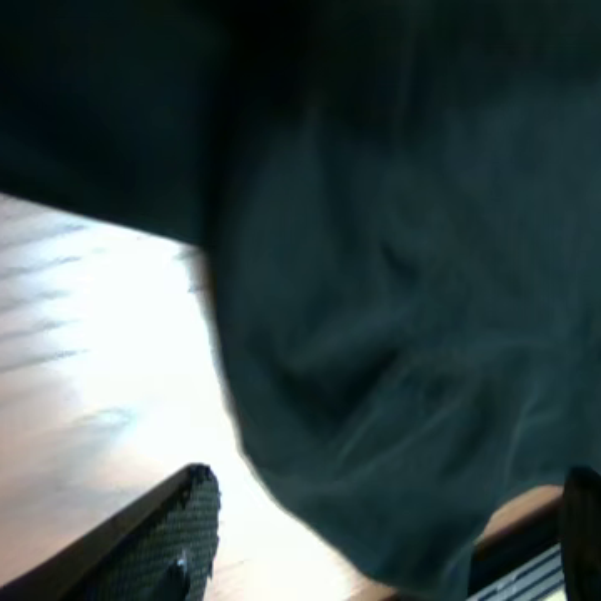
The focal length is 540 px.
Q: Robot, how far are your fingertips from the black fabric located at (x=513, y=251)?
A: That's about 0.111 m.
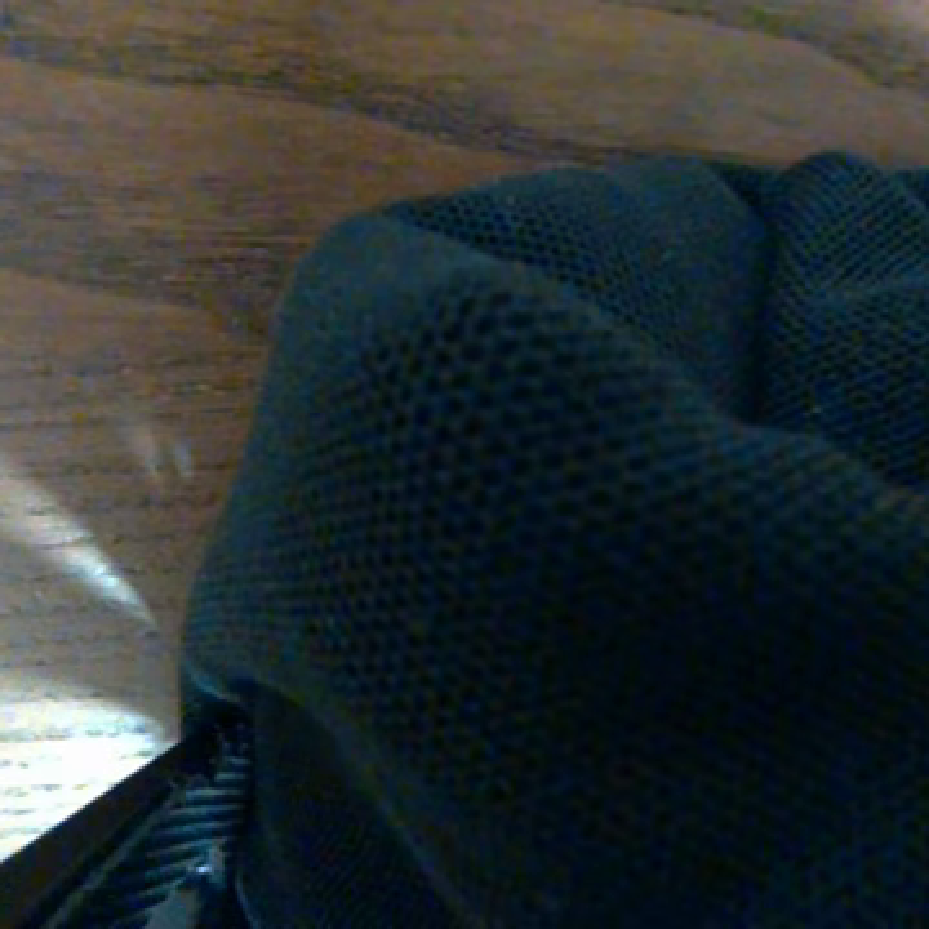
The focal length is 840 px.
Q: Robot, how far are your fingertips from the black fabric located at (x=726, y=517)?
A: That's about 0.054 m.
